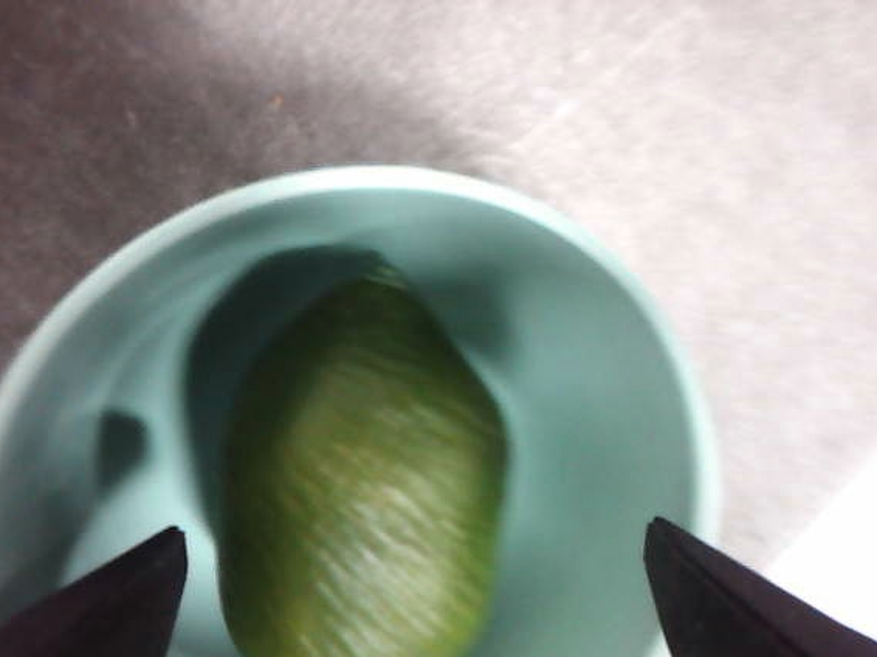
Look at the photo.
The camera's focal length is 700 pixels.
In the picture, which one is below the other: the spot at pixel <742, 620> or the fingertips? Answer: the spot at pixel <742, 620>
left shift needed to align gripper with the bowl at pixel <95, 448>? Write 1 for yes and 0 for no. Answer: 1
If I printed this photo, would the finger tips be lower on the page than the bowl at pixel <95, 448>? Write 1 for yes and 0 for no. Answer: 1
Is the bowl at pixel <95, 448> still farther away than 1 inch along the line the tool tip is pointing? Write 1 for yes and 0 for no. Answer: 0
